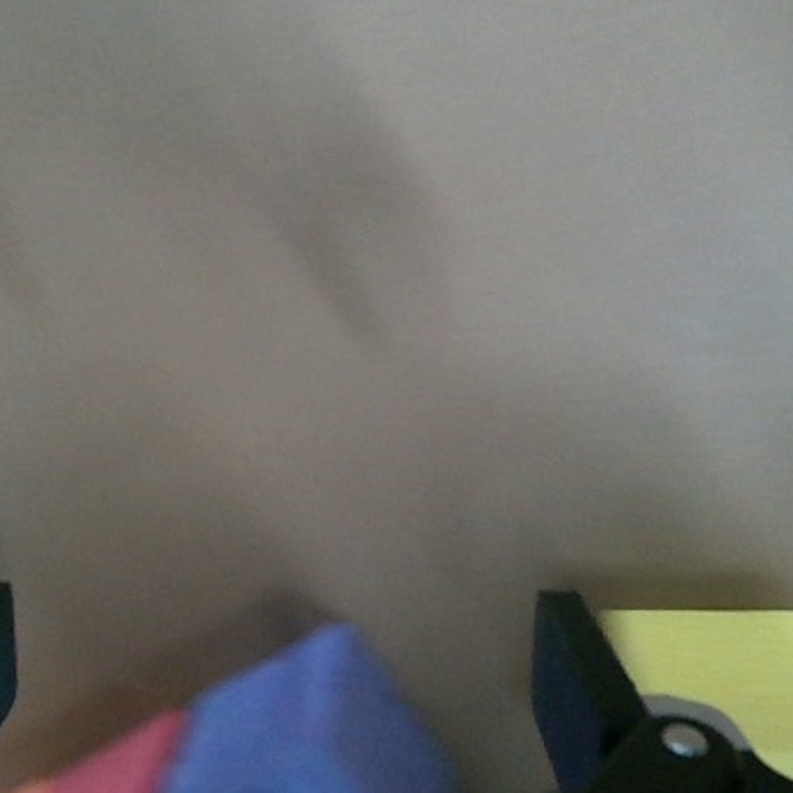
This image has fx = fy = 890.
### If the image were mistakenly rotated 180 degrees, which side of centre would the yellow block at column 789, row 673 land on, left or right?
left

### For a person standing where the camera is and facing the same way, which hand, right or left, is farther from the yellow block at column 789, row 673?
left

